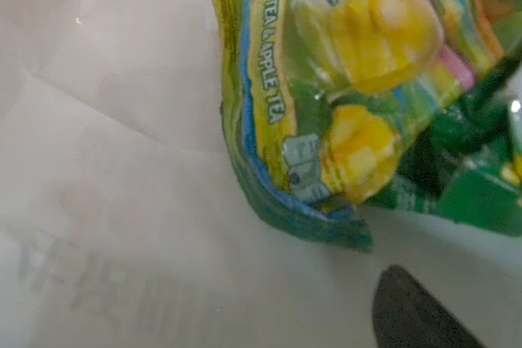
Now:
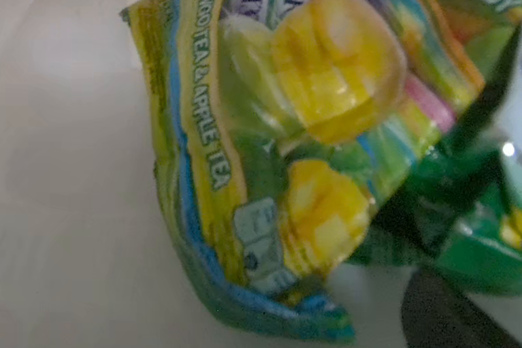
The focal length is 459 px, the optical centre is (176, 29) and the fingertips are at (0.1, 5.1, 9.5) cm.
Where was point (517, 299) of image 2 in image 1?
[517, 240]
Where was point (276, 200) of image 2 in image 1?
[320, 136]
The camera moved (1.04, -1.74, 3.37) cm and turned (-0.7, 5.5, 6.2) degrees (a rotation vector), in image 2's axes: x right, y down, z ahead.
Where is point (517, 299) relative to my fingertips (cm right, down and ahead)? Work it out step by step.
In image 1: (517, 240)
Lens distortion: small
Without the rotation = (517, 240) rotated by (0.7, -5.5, -6.2) degrees = (470, 187)
Parallax in y = 187 - 299 = -112 px
Pixels from centre = 187 - 29 = 158 px
Depth = (focal length * move down - pixels from centre * move ahead) / parallax = (459 * (-1.74) - 158 * 3.37) / (-112) = (-798.66 - 532.46) / (-112) = -1331.12 / (-112) = 11.9 cm
Right of the camera ~ 8.9 cm
Down from the camera ~ 6.6 cm
Offset = (right, down, depth) - fingertips = (8.9, 6.6, 11.9) - (0.1, 5.1, 9.5) = (8.8, 1.5, 2.4) cm
Between the fingers? no
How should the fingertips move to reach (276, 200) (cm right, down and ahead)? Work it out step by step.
In image 1: (320, 136)
Lens distortion: small
Without the rotation = (320, 136) rotated by (0.7, -5.5, -6.2) degrees = (283, 114)
Parallax in y = 114 - 200 = -86 px
Pixels from centre = 114 - 29 = 85 px
Depth = (focal length * move down - pixels from centre * move ahead) / parallax = (459 * (-1.74) - 85 * 3.37) / (-86) = (-798.66 - 286.45) / (-86) = -1085.11 / (-86) = 12.6 cm
Right of the camera ~ 2.7 cm
Down from the camera ~ 4.4 cm
Offset = (right, down, depth) - fingertips = (2.7, 4.4, 12.6) - (0.1, 5.1, 9.5) = (2.6, -0.7, 3.1) cm
Between the fingers? no
